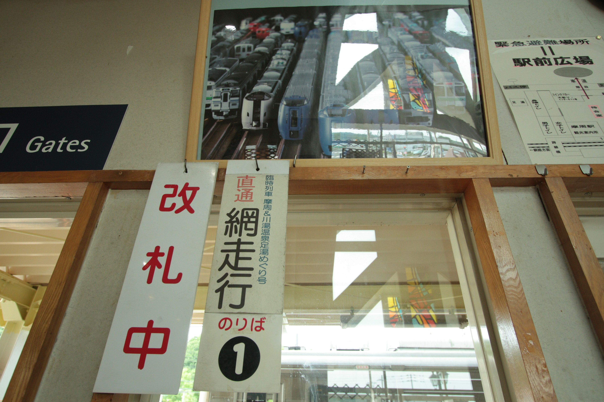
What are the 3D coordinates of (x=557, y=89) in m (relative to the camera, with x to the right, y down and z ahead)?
(1.09, -0.47, 1.52)

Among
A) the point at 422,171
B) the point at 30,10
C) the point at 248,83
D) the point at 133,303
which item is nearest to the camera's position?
the point at 133,303

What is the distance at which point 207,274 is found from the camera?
2025 mm

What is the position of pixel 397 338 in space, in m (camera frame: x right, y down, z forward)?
(0.37, 0.53, 1.37)

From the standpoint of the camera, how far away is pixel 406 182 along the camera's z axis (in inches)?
52.6

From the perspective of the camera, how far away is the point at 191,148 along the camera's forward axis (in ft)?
4.71

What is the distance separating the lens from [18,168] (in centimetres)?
146

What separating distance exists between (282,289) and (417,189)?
26.1 inches

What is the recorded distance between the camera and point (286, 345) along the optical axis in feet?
4.25

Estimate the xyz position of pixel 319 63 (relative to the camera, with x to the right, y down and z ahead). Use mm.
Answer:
(80, -632, 1632)

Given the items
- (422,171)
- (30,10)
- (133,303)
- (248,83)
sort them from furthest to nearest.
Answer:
(30,10), (248,83), (422,171), (133,303)

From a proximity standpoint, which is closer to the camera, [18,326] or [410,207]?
[410,207]

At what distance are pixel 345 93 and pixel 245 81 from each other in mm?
455

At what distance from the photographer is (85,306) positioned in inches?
46.8

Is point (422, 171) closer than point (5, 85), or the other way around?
point (422, 171)

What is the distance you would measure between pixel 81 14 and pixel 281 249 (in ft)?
5.93

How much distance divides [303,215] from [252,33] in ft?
3.13

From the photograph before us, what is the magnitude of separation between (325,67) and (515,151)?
874 millimetres

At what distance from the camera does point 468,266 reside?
1297 millimetres

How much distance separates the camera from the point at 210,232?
66.9 inches

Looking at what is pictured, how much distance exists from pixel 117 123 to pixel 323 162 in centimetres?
94

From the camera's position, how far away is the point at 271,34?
1.74m

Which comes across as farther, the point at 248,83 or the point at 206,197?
the point at 248,83
